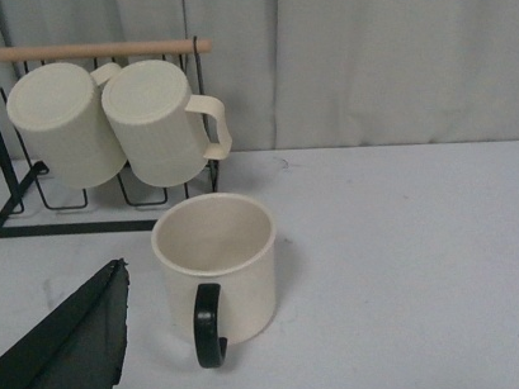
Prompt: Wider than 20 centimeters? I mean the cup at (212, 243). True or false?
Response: False.

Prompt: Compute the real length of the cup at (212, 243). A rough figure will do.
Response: 12 centimeters.

